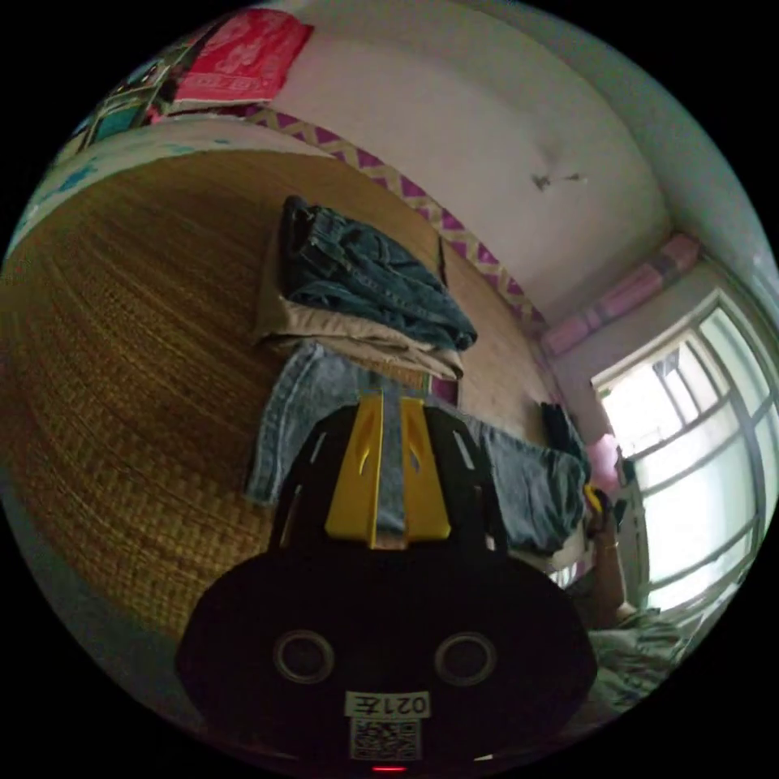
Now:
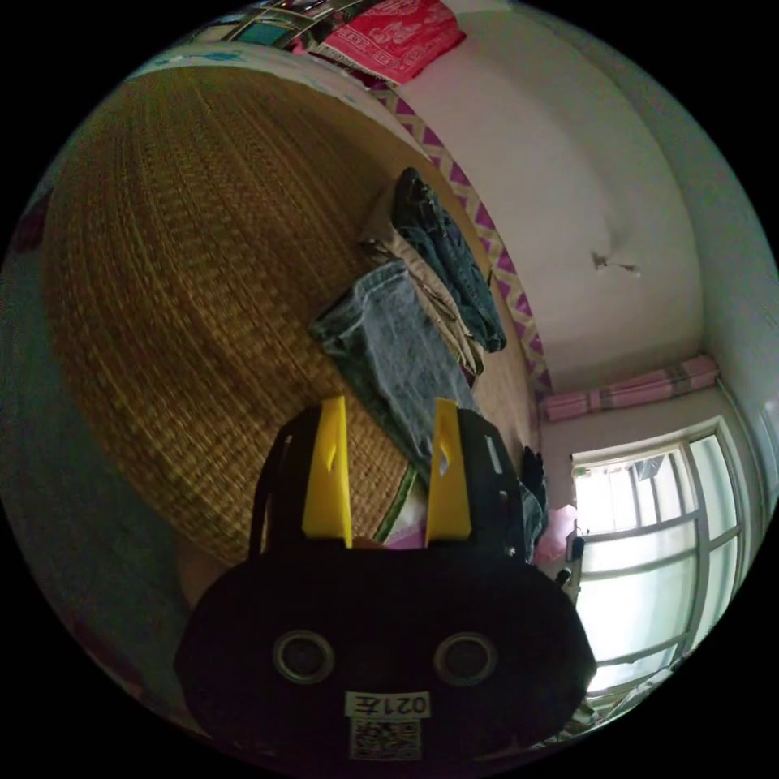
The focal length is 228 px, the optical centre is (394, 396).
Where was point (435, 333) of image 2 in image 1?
[387, 382]
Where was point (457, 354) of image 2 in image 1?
[426, 376]
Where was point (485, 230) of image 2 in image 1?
[417, 200]
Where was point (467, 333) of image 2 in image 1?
[429, 348]
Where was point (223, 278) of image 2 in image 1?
[159, 499]
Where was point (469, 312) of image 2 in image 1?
[420, 327]
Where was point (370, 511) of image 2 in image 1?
hidden
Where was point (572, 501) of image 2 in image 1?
[607, 428]
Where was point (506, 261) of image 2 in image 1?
[451, 221]
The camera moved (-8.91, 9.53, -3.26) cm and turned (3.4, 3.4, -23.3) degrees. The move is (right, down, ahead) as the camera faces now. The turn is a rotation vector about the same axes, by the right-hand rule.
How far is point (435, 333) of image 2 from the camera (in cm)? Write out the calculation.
Match in image 1: (387, 382)
Lens distortion: small
With the camera's turn undone = (387, 382) rotated by (-3.4, -3.4, 23.3) degrees = (377, 391)
Parallax in x = 377 − 435 = -58 px
Pixels from centre = 377 − 394 = -17 px
Depth = (focal length × move right − pixels from centre × move ahead) / parallax = (228 × (-8.91) − (-17) × (-3.26)) / (-58) = (-2031.48 − 55.42) / (-58) = -2086.9 / (-58) = 36.0 cm
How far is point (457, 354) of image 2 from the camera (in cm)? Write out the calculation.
Match in image 1: (426, 376)
Lens distortion: small
With the camera's turn undone = (426, 376) rotated by (-3.4, -3.4, 23.3) degrees = (415, 401)
Parallax in y = 401 − 354 = 47 px
Pixels from centre = 401 − 396 = 5 px
Depth = (focal length × move down − pixels from centre × move ahead) / parallax = (228 × 9.53 − 5 × (-3.26)) / 47 = (2172.84 − (-16.3)) / 47 = 2189.14 / 47 = 46.6 cm
